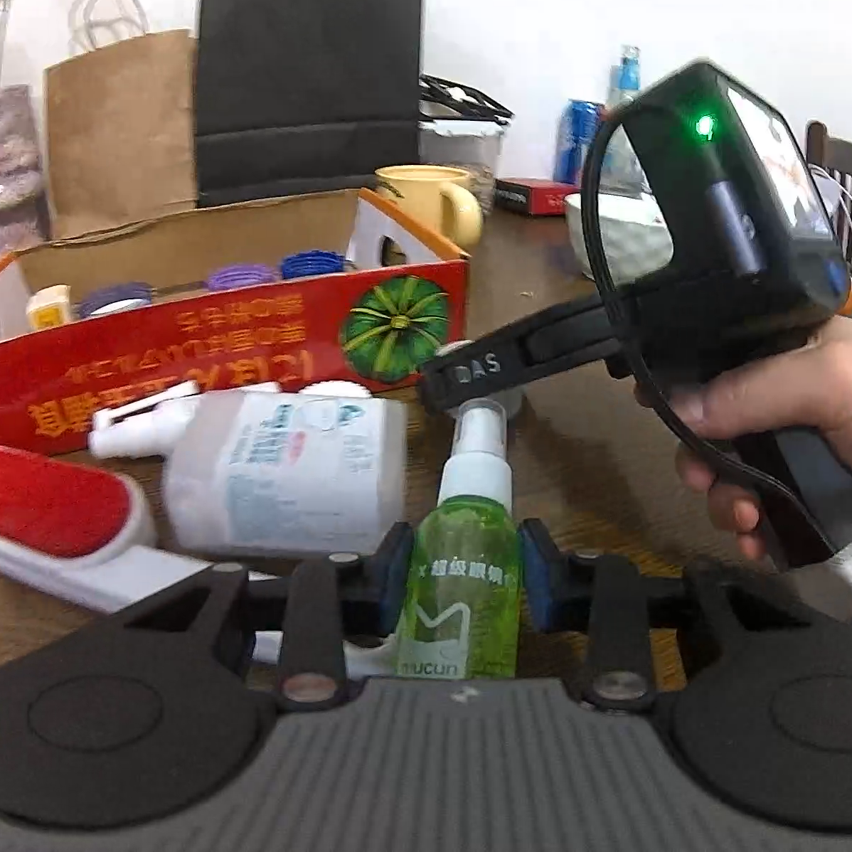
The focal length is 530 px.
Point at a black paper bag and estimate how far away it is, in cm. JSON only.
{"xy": [306, 89], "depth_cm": 48.5}
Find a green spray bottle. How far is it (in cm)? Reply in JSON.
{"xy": [464, 584], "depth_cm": 12.4}
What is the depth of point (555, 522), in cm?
21.1
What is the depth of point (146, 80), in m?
0.442
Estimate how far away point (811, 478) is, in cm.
12.6
